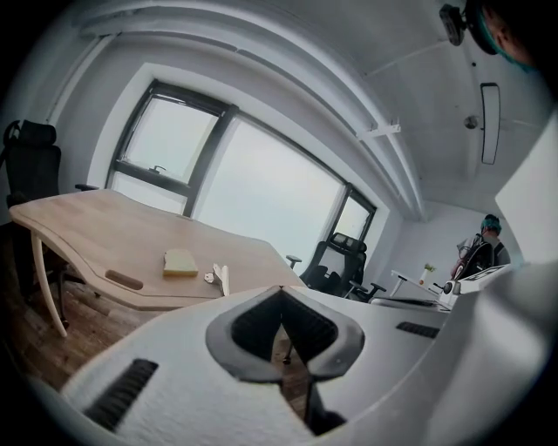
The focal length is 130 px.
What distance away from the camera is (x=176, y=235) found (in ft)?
1.769

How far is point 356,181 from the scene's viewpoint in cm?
153.4

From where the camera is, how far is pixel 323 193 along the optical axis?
1.650 m

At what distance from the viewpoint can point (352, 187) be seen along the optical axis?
1.718 meters

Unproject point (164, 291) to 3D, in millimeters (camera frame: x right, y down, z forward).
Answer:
(-295, 179, 250)

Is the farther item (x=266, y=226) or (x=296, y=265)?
(x=296, y=265)

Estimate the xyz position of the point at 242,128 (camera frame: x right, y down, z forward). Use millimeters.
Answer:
(-360, -926, 1116)

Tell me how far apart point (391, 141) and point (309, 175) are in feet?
3.027

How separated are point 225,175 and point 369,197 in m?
2.005

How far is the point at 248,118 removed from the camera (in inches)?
41.70

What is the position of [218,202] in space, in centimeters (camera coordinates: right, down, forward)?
(-59.3, -19.0, 120.8)

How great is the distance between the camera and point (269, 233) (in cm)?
149.1

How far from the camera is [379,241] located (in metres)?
1.914

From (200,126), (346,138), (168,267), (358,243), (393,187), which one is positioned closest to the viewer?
(168,267)

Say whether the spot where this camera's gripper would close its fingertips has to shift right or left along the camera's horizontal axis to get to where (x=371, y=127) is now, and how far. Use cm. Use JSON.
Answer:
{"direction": "right", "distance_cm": 81.3}

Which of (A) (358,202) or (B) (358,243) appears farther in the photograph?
(A) (358,202)

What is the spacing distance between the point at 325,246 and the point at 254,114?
62.74 inches

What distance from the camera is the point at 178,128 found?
86.9 centimetres

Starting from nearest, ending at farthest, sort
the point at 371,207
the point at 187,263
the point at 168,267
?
1. the point at 168,267
2. the point at 187,263
3. the point at 371,207

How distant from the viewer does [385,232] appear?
76.63 inches

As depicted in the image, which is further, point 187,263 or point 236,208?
point 236,208

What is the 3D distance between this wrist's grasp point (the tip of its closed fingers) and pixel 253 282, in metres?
0.424

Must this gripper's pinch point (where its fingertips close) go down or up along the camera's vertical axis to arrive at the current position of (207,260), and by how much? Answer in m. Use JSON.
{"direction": "down", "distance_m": 0.104}

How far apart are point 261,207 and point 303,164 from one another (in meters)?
0.713

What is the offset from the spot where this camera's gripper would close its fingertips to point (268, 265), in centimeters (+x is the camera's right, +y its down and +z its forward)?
(-6.8, 17.9, 57.2)

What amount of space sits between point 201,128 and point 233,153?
15.25 inches

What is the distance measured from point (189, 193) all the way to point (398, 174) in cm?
226.8
